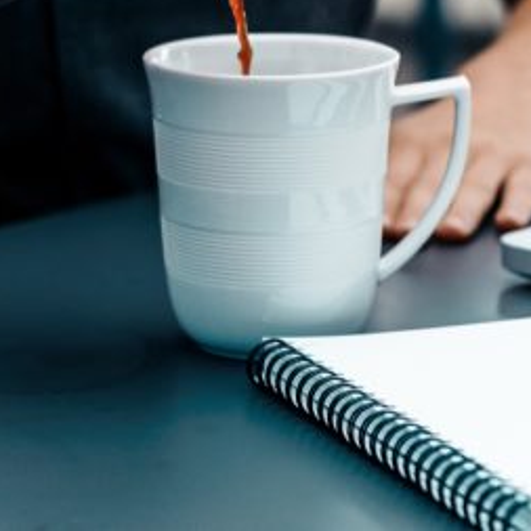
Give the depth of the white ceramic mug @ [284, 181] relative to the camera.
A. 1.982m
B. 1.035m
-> B
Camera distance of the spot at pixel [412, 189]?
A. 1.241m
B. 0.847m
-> A
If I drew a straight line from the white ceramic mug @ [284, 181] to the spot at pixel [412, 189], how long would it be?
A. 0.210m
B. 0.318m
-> A
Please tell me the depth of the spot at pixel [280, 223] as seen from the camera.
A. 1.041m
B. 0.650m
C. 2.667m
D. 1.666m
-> A
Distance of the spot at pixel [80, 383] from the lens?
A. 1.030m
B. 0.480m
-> A
